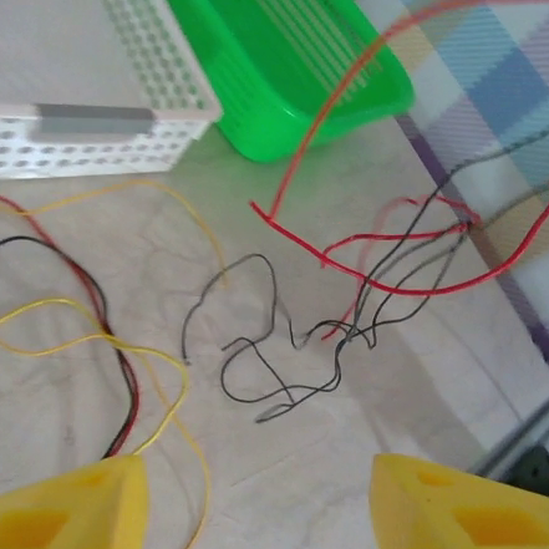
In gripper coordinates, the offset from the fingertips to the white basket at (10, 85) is 19 cm to the left, 5 cm up and 35 cm forward.
